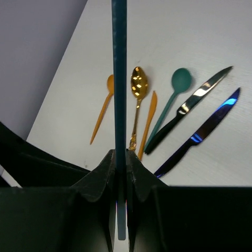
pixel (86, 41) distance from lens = 58 centimeters
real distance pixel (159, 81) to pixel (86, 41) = 28 centimeters
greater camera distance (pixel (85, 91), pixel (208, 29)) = pixel (85, 91)
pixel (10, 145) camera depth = 17 centimeters
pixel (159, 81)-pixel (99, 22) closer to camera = pixel (159, 81)
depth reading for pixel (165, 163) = 38 centimeters
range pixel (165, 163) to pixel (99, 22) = 42 centimeters
